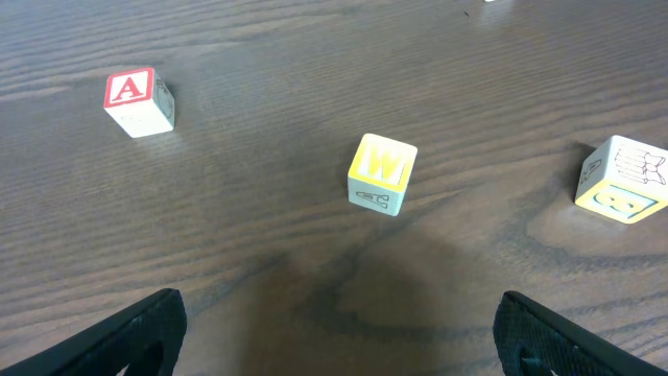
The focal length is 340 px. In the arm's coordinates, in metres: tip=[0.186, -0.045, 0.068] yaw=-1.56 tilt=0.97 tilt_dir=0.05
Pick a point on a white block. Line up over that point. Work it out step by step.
White block: at (622, 188)
Going straight down, the gripper lands at: (342, 337)
Offset right in the picture: about 0.140 m
Offset up in the picture: about 0.065 m
Picture right, in the arm's axes = (cos(yaw), sin(yaw)) = (cos(-1.56), sin(-1.56)) = (0.011, -1.000)
Picture up, in the arm's axes = (-sin(yaw), cos(yaw)) = (1.000, 0.011)
Move = offset right * picture right + offset up * picture up = 0.140 * (0.011, -1.000) + 0.065 * (1.000, 0.011) = (0.067, -0.139) m
Target = tip + move = (0.186, -0.045) + (0.067, -0.139) = (0.253, -0.184) m
Distance to move = sqrt(0.067^2 + (-0.139)^2) = 0.154 m
Lined up before the move (within 0.02 m)? 0.154 >= 0.02, so no
